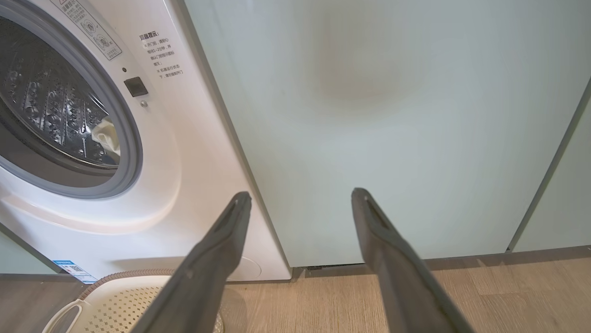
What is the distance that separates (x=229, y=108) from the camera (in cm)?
29.9

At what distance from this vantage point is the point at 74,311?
47.5 centimetres

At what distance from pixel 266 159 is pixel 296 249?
0.216m

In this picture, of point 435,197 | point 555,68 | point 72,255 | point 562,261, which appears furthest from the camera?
point 72,255

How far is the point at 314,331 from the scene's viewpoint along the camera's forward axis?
1.587ft

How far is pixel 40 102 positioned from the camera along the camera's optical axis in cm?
48.2

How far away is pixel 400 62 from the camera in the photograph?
9.95 inches

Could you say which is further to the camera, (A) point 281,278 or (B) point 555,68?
(A) point 281,278

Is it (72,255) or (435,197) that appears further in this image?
(72,255)

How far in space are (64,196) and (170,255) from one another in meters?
0.230

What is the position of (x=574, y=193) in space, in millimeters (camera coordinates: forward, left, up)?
(341, -426, -40)

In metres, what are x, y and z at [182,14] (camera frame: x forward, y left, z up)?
(0.242, 0.112, 0.151)

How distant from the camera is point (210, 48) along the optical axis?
258mm

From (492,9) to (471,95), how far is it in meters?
0.087

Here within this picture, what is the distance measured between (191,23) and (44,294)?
38.42 inches

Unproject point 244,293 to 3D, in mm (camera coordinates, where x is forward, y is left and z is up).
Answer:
(579, 119, -299)

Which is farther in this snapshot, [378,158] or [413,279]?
[378,158]

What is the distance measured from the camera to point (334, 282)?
55.5cm

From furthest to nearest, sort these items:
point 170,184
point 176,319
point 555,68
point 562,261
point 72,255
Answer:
point 72,255 > point 562,261 > point 170,184 > point 555,68 > point 176,319

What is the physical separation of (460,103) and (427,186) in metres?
0.130

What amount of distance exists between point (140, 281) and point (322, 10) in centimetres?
59.8

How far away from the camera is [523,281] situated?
47.2cm

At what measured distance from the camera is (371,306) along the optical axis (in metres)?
0.499
